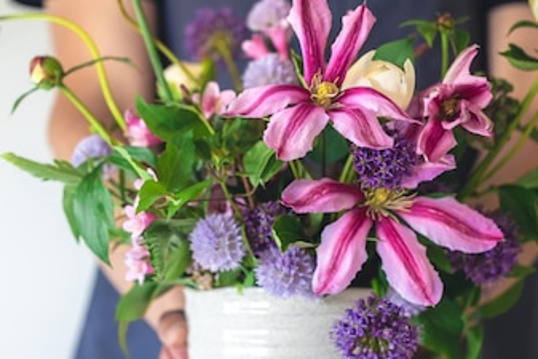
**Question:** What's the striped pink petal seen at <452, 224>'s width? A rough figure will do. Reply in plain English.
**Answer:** The true width of the striped pink petal seen at <452, 224> is 30 mm.

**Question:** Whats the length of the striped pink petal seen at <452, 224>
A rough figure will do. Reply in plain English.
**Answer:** The overall length of the striped pink petal seen at <452, 224> works out to 66 mm.

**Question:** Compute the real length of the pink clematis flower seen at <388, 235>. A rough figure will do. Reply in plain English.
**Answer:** The longest side of the pink clematis flower seen at <388, 235> is approximately 137 mm.

